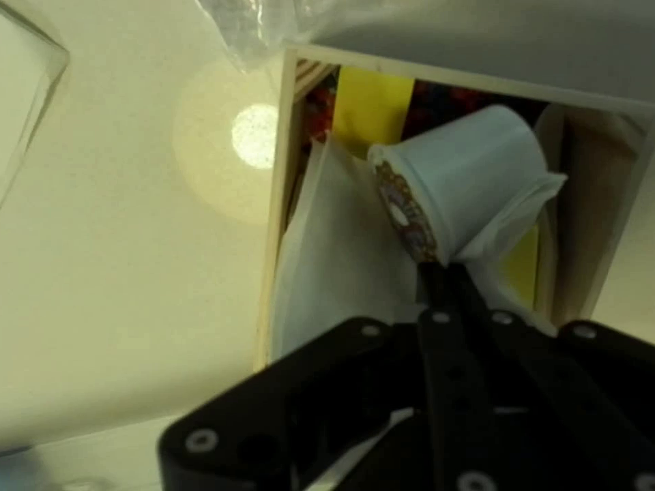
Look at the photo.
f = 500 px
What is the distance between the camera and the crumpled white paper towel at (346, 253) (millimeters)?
174 millimeters
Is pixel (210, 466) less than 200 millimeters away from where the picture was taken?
yes
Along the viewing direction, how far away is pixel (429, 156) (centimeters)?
16 centimeters
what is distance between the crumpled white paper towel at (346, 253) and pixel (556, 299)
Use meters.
0.10 meters
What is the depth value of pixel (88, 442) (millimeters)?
310 millimeters
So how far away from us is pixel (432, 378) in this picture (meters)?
0.09 meters
